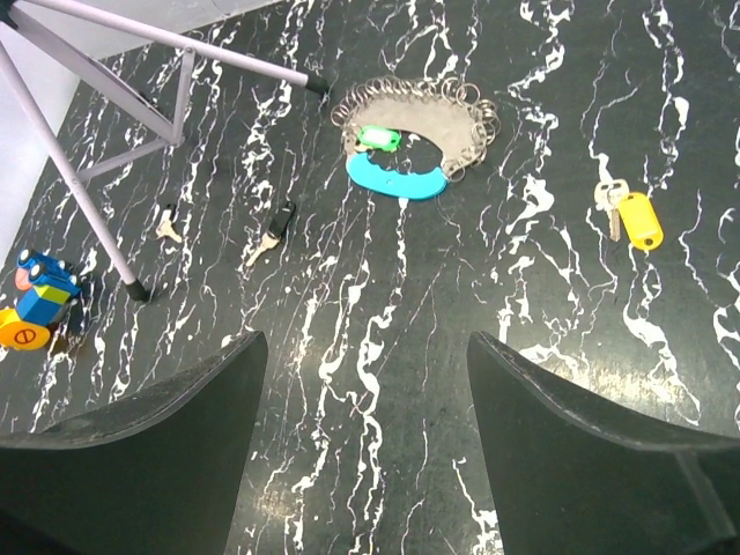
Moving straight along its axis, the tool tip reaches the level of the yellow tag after 18.9cm.
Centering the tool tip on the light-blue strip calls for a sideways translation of 2.8cm to the right.
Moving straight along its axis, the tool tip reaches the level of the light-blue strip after 29.8cm.
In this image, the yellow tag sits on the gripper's right.
